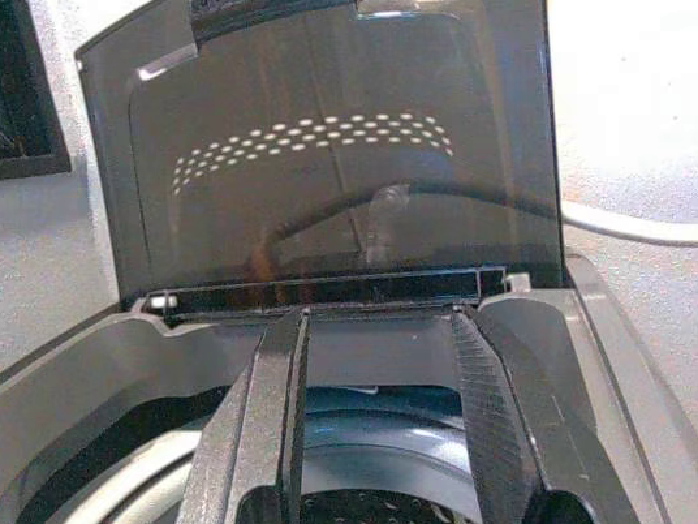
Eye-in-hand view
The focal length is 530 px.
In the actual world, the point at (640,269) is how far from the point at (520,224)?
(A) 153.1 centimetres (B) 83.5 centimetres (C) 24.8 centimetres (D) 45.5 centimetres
(C)

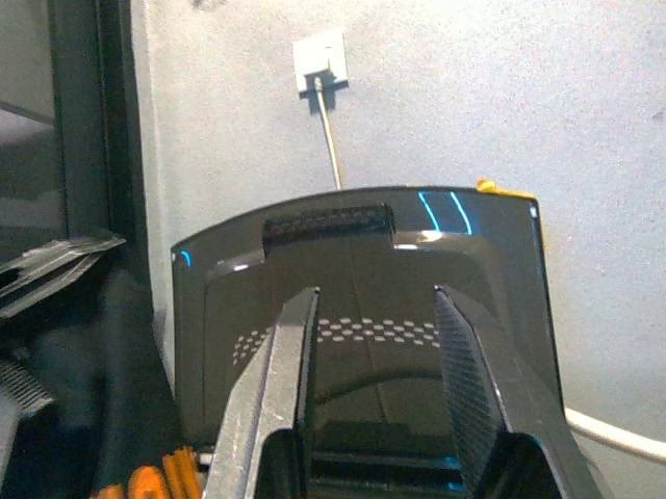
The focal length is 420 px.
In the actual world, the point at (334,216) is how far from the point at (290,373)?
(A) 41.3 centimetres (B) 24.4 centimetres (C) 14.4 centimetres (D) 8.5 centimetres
(A)

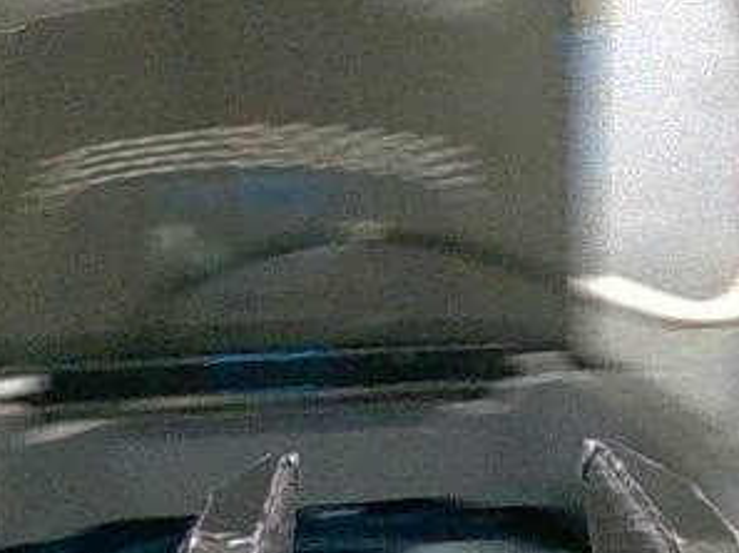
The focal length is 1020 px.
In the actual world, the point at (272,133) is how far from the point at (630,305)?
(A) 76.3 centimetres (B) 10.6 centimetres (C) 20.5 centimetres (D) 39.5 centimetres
(D)

